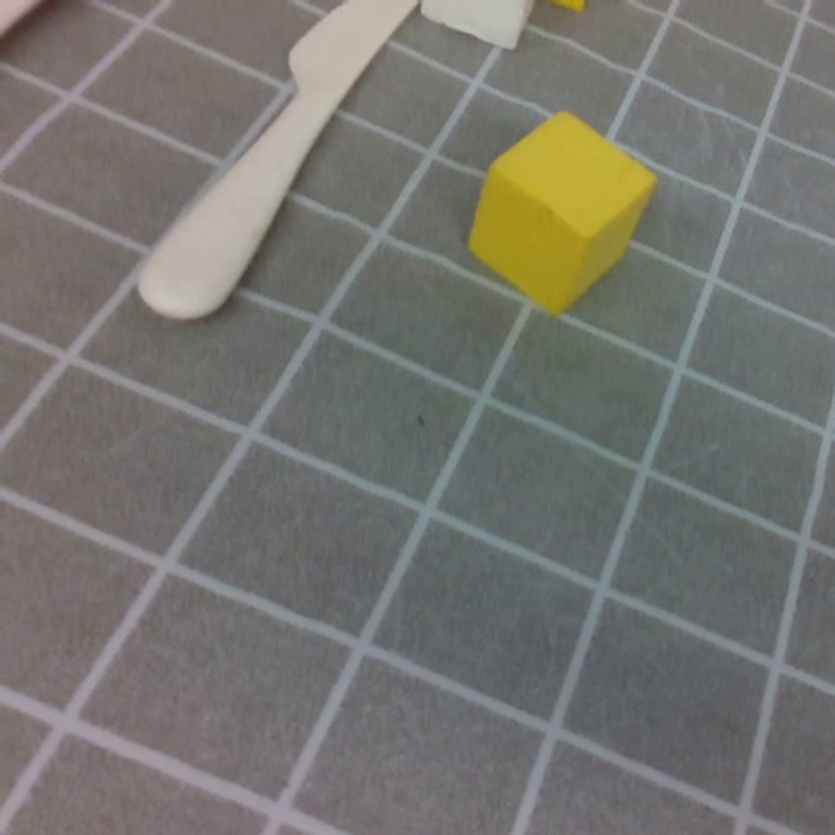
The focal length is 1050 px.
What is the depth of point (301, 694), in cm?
23.7
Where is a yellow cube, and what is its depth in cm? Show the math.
Pixel: (561, 209)
Endpoints: (504, 280), (608, 140)
Apparent size = sqrt((608 - 504)^2 + (280 - 140)^2) = 174 px
True size: about 5.0 cm
Distance from the camera = focal length * true size / apparent size = 1050 * 5.0 / 174 = 30.2 cm
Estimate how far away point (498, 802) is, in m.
0.23
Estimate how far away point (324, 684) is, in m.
0.24
